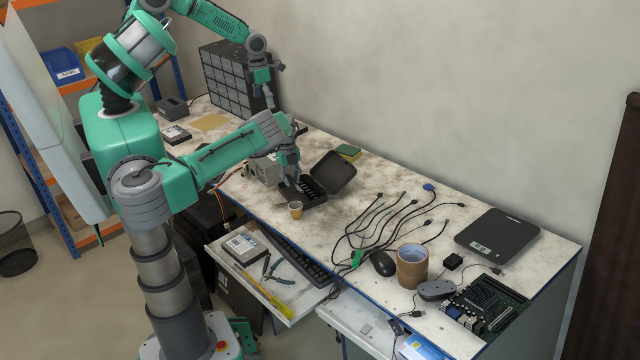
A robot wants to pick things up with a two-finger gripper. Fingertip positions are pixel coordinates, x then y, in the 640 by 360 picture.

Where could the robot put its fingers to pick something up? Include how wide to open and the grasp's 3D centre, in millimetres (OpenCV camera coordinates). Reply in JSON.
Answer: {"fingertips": [[438, 265], [468, 262]], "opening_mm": 85, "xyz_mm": [378, 238, 1387]}

